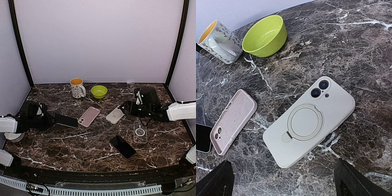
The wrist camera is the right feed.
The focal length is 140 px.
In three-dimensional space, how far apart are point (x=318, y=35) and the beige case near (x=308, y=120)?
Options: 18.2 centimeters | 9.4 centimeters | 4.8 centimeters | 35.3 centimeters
18.2 centimeters
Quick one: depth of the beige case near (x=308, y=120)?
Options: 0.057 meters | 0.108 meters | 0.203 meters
0.203 meters
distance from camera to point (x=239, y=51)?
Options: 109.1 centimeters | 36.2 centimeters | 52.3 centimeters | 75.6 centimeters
36.2 centimeters
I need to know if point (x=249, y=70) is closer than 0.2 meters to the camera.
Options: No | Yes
No
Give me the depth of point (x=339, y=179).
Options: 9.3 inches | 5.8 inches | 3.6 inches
3.6 inches
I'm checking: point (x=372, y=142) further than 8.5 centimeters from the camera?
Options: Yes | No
Yes
